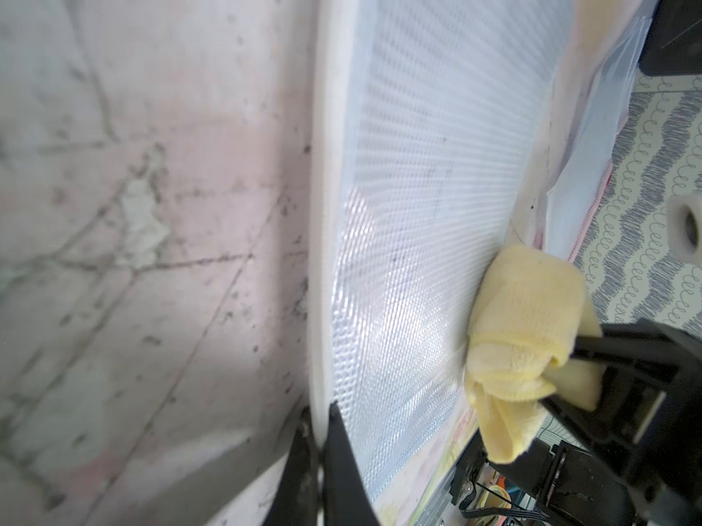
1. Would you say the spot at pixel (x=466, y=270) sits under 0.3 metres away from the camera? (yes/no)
Yes
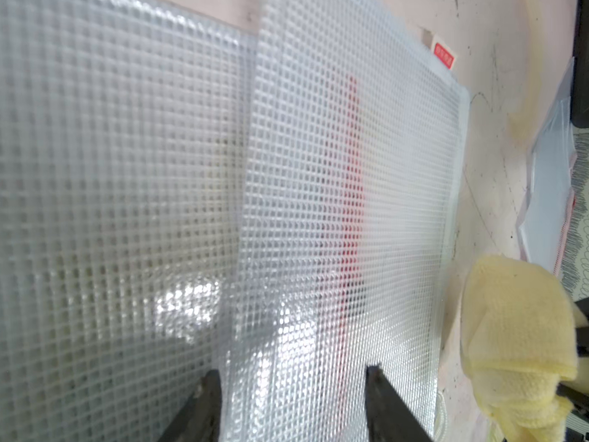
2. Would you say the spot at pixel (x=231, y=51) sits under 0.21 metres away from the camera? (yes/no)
Yes
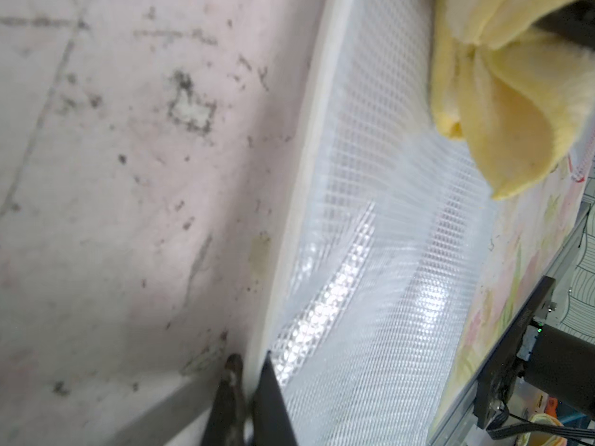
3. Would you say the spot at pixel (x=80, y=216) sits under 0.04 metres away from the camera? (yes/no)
No
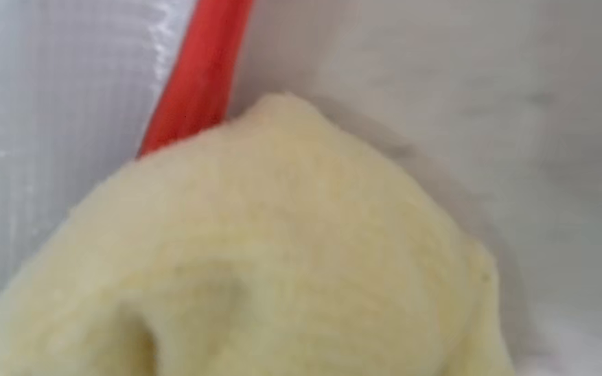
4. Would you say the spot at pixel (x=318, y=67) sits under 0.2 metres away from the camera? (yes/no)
Yes
